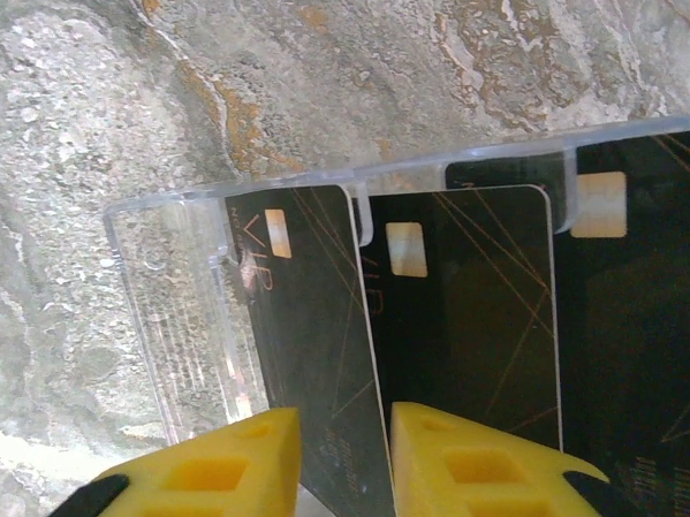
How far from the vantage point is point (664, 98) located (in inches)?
7.58

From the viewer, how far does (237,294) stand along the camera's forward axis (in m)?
0.15

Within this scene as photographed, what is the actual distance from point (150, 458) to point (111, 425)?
9.1 centimetres

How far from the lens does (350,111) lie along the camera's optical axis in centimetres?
15.1

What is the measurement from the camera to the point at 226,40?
136 millimetres

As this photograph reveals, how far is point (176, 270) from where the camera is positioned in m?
0.14

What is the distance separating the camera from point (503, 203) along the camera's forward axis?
0.07m

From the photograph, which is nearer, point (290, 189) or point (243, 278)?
point (290, 189)

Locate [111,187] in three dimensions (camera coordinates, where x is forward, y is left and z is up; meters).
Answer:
(0.133, 0.070, 0.021)

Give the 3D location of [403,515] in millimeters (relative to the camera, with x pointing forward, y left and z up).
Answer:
(80, -10, -46)

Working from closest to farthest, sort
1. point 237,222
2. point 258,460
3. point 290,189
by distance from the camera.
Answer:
point 258,460 < point 290,189 < point 237,222

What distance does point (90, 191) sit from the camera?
13.1 cm

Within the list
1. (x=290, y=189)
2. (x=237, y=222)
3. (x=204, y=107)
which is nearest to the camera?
(x=290, y=189)

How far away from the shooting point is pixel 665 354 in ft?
0.25

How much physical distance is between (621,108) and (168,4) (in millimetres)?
177

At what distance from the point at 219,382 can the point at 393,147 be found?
10.1cm

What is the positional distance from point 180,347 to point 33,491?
0.06 meters

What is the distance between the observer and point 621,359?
8.1 centimetres

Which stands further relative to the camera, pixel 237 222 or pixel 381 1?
pixel 381 1

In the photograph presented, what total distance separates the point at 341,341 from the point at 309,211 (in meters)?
0.03

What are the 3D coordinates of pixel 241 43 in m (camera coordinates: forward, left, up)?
(0.137, 0.032, 0.066)

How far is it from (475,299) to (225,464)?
0.167 ft

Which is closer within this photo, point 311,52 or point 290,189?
point 290,189
